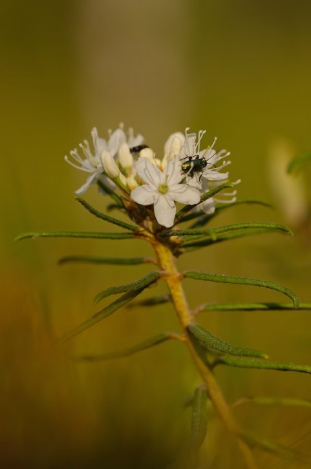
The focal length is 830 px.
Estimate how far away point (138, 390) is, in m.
0.163
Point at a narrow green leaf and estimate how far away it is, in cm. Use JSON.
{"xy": [225, 229], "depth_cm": 13.8}
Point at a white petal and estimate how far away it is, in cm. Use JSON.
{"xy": [165, 211], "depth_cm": 13.6}
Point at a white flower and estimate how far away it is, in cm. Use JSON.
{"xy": [163, 189], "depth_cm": 13.9}
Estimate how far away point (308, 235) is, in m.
0.188
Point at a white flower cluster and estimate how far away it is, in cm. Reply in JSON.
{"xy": [154, 171], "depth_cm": 14.3}
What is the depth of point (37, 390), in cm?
15.0
